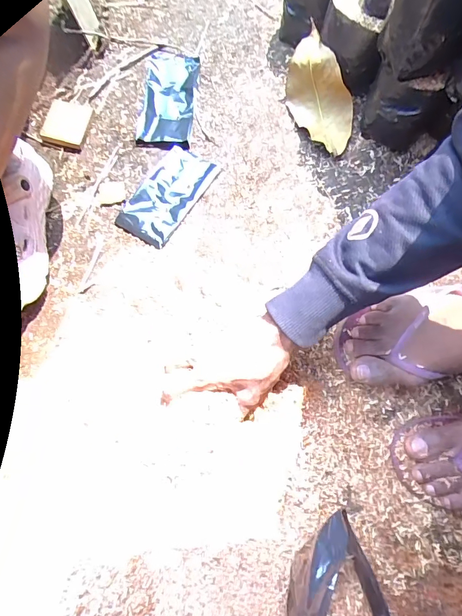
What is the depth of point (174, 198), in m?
0.513
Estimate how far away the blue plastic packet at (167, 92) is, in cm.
56.0
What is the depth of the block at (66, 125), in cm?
54.2
